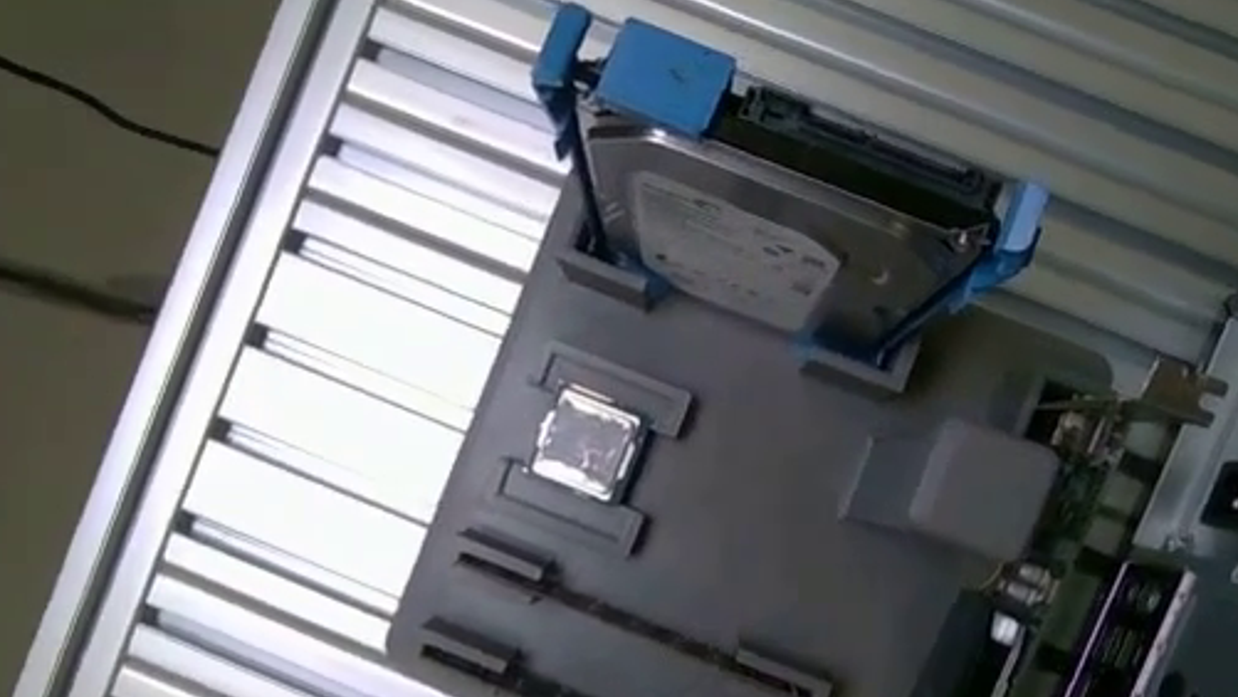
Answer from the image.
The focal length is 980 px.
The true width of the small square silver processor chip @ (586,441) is 0.036 metres.
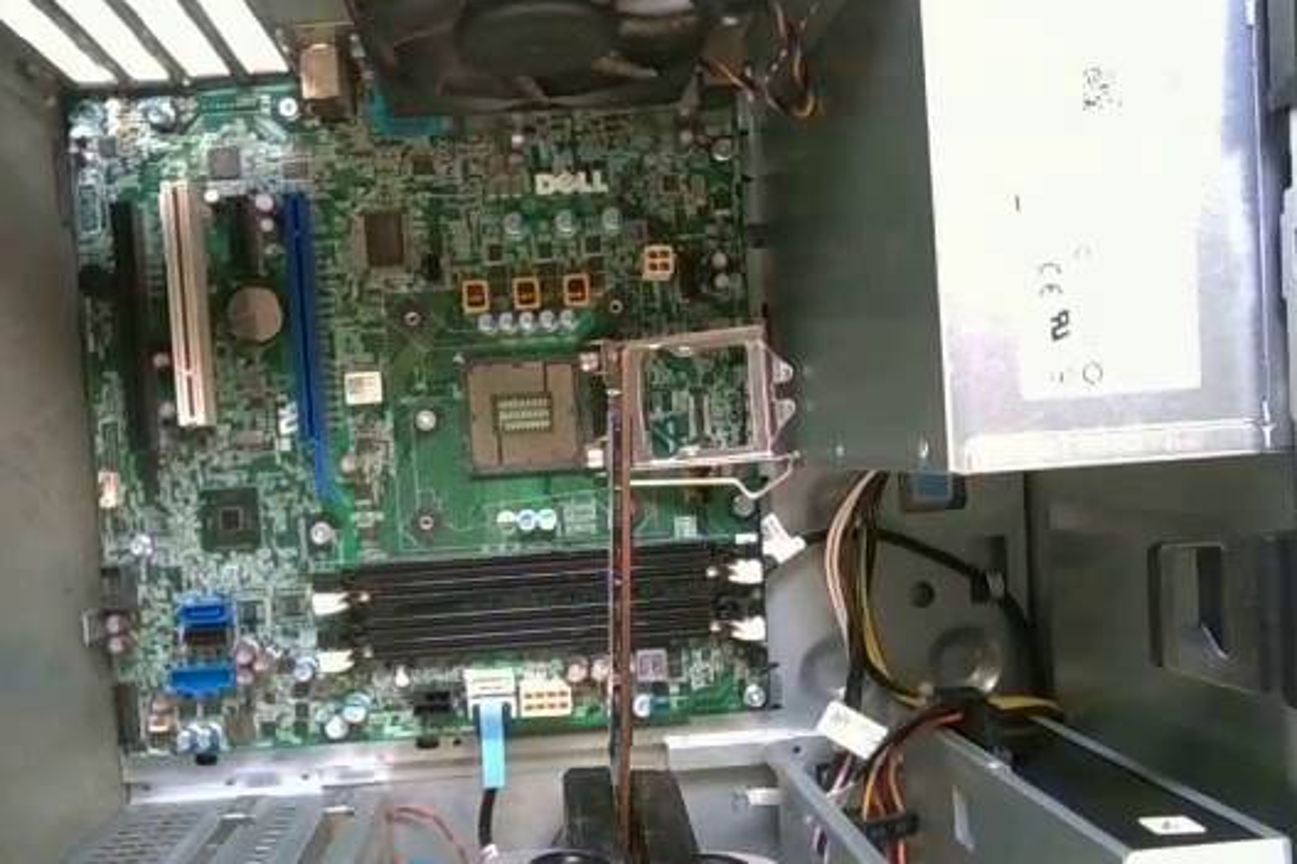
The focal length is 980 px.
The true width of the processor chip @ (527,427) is 0.040 metres.
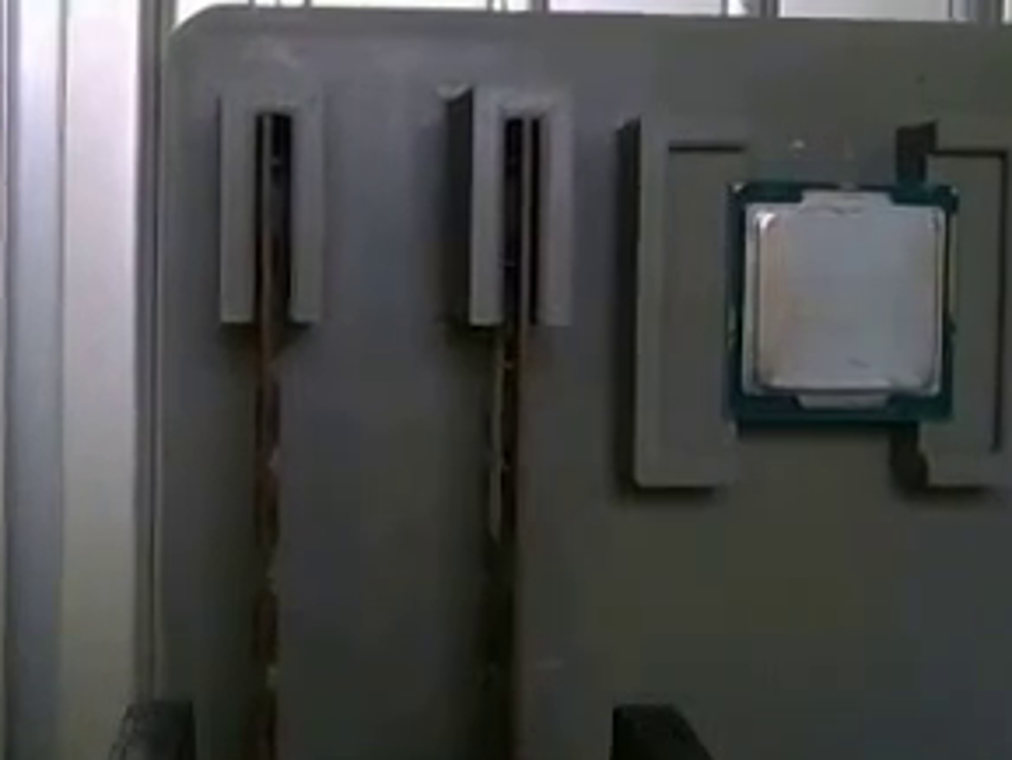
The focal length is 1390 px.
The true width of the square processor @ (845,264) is 0.034 metres.
